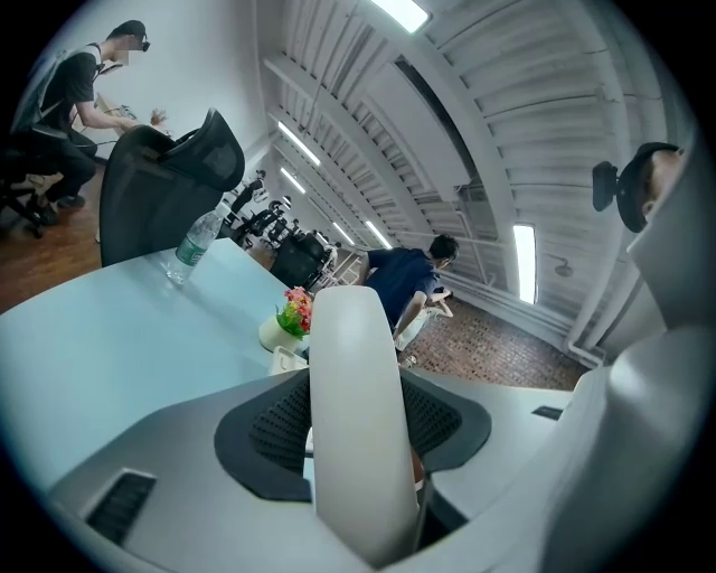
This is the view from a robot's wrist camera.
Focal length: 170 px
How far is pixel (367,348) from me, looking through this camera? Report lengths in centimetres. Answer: 10.2 cm
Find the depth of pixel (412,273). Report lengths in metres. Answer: 1.035 m
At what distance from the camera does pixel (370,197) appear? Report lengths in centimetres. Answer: 405.6 cm
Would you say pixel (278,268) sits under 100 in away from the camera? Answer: Yes
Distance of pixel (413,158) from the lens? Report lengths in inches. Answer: 69.1 in
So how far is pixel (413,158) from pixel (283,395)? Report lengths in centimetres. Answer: 244.0 cm
